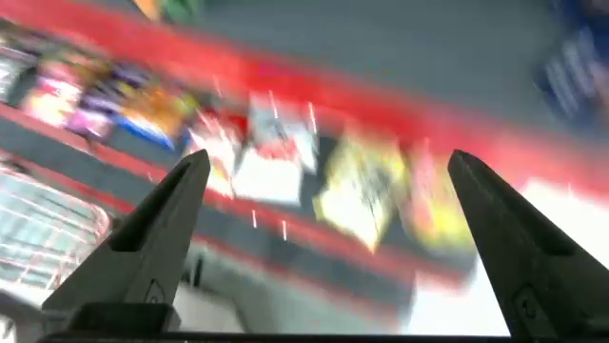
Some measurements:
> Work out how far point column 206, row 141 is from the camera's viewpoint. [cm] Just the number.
67.7
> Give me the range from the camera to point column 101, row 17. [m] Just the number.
0.290
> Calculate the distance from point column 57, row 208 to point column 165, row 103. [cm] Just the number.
78.5
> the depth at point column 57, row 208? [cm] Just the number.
114.9
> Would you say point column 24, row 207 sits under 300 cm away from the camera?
Yes
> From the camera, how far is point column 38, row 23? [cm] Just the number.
32.2
